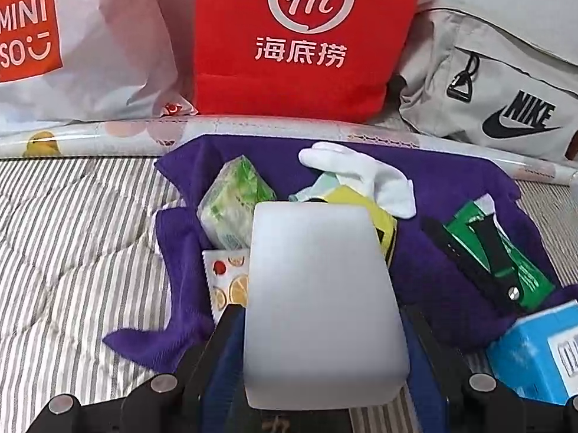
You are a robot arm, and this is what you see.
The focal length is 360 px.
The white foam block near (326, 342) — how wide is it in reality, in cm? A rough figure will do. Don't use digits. five centimetres
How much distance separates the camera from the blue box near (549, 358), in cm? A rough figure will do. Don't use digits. twenty-one centimetres
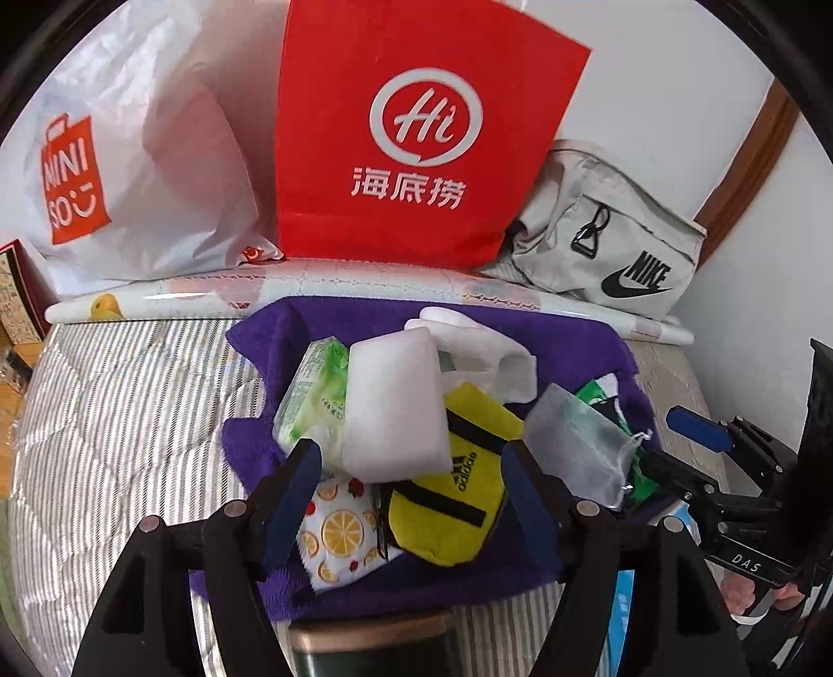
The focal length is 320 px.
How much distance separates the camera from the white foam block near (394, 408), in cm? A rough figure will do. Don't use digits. sixteen centimetres
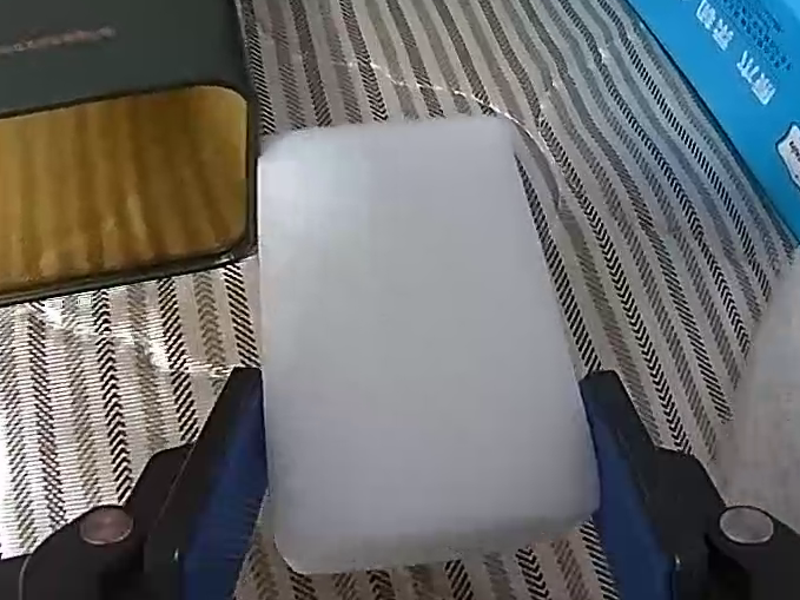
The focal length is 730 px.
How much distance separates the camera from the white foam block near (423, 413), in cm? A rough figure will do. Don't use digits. eleven centimetres
